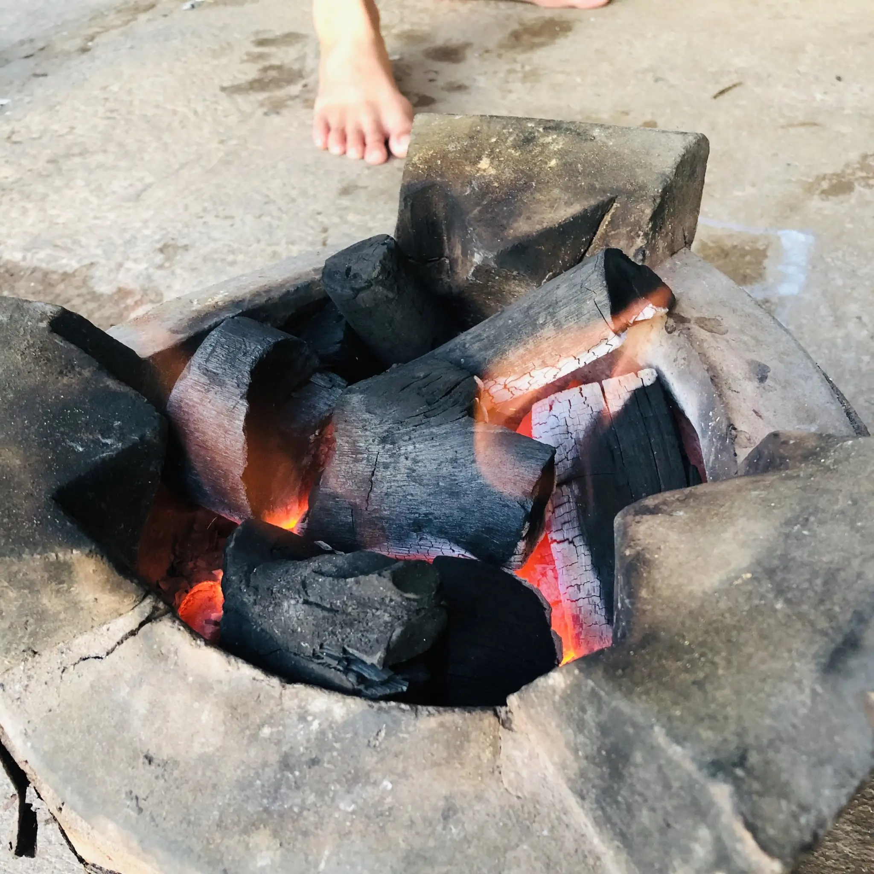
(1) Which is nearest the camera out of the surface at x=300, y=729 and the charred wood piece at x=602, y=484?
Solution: the surface at x=300, y=729
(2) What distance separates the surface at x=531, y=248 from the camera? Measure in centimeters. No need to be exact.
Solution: 53 centimeters
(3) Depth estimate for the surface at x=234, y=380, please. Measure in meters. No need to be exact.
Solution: 0.49 meters
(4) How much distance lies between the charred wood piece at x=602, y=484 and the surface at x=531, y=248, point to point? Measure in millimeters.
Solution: 104 millimeters
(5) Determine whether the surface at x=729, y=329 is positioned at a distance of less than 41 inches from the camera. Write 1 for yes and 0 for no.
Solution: 1
